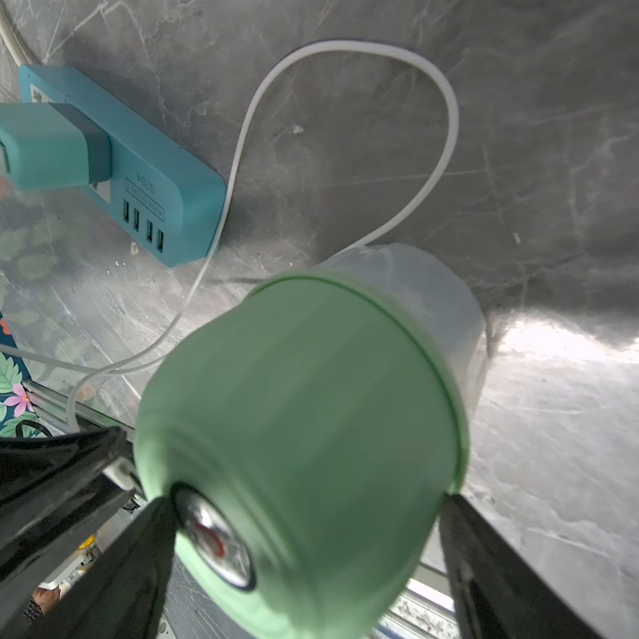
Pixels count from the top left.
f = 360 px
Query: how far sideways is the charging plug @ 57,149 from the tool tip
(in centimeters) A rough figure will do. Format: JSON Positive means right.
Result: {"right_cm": -12}
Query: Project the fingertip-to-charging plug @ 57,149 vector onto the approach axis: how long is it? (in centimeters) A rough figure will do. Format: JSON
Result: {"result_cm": 13}
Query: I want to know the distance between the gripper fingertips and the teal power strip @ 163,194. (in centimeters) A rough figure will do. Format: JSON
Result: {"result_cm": 15}
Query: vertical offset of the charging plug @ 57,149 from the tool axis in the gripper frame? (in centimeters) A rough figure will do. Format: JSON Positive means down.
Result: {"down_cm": -8}
